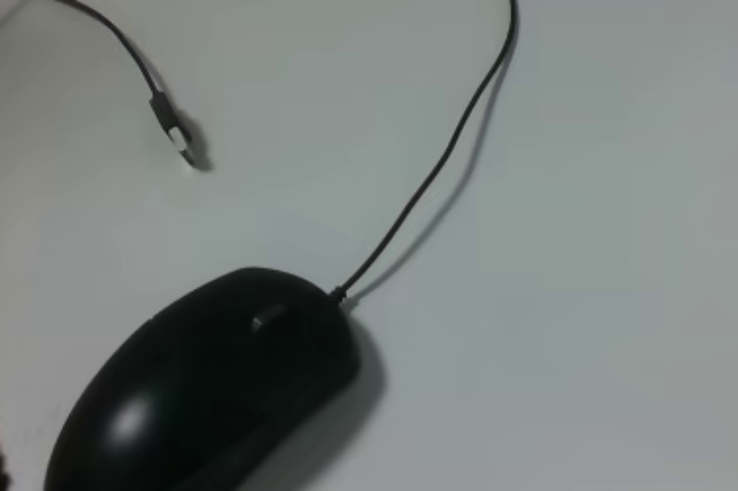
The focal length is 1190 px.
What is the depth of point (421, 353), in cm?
41.9
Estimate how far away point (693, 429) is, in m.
0.398
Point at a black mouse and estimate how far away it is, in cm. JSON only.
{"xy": [208, 409], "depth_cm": 36.8}
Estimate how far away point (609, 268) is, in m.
0.438
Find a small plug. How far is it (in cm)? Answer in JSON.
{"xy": [183, 141], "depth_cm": 47.2}
